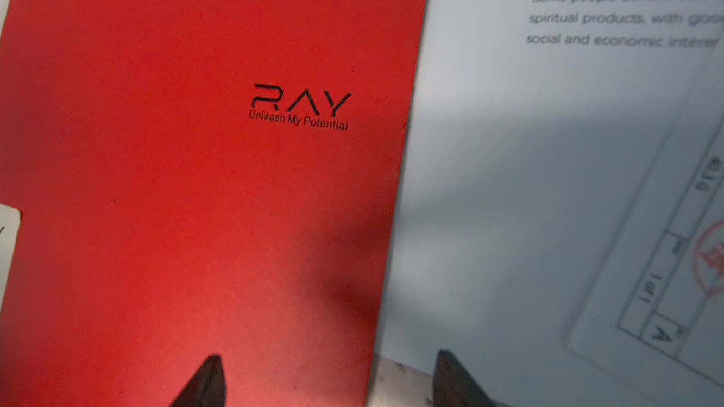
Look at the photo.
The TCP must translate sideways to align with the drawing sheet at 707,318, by 96 mm to the right.
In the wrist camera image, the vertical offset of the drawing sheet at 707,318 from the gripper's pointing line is 15 mm up.
